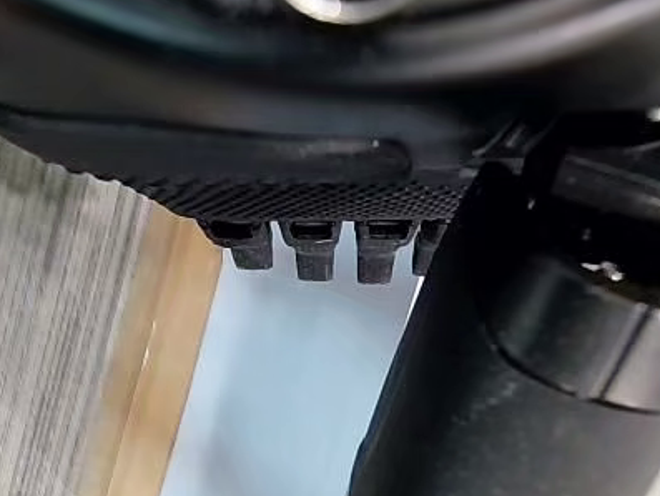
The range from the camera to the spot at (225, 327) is 55 cm.
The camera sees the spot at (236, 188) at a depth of 10 cm.
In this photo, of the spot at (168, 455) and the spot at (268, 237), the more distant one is the spot at (168, 455).
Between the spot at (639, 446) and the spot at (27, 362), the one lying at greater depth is the spot at (27, 362).
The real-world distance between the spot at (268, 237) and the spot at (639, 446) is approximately 11 cm.
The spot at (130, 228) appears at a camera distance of 66 cm.
